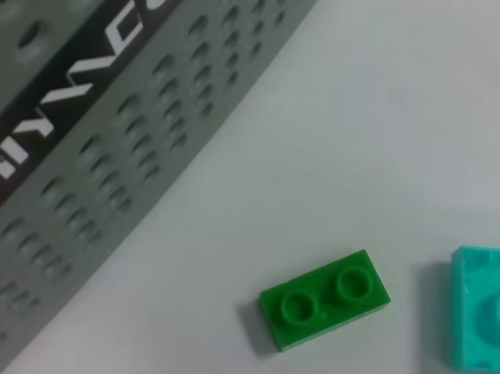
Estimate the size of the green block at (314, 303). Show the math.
Physical size ≈ 3.1 cm
Edge pixels: (269, 323), (377, 276)
Size in pixels = √((377 − 269)² + (323 − 276)²) = 118 px
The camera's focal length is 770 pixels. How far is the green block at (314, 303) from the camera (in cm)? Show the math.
Distance = focal length × physical size ÷ size in pixels = 770 × 3.1 ÷ 118 = 20.2 cm
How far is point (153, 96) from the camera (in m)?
0.149
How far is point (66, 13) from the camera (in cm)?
10.5
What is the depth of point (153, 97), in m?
0.150
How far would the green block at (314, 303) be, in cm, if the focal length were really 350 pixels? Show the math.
Distance = focal length × physical size ÷ size in pixels = 350 × 3.1 ÷ 118 = 9.2 cm
